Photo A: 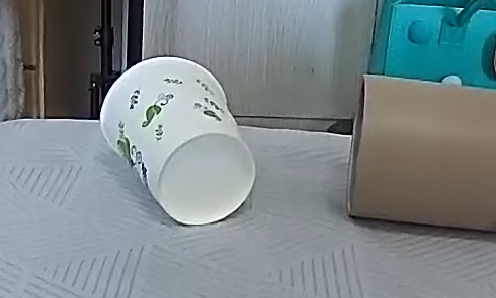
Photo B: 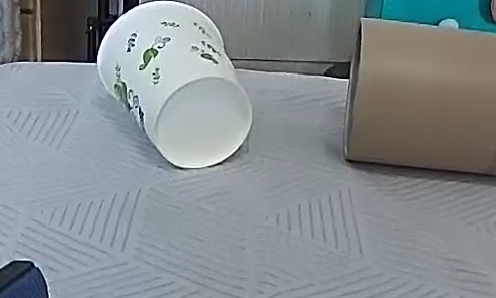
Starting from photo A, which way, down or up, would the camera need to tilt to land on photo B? down
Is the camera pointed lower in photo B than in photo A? yes
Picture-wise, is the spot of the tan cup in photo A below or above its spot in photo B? below
